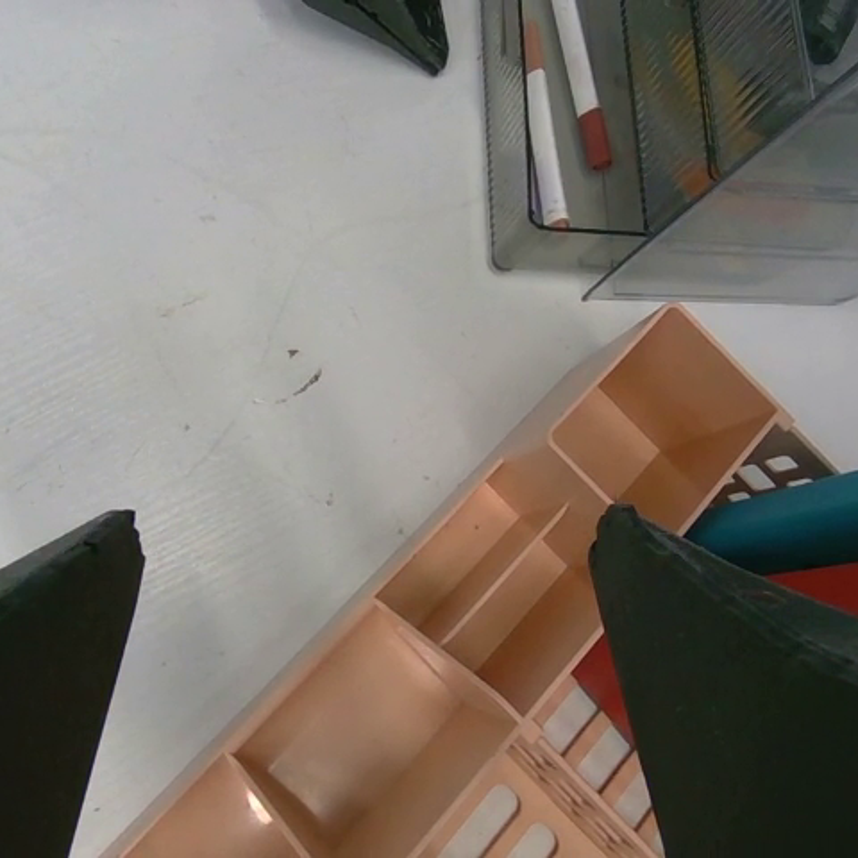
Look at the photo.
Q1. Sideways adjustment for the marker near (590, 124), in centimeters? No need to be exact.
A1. 12 centimeters right

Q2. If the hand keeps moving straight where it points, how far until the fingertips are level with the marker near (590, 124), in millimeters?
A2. approximately 306 millimeters

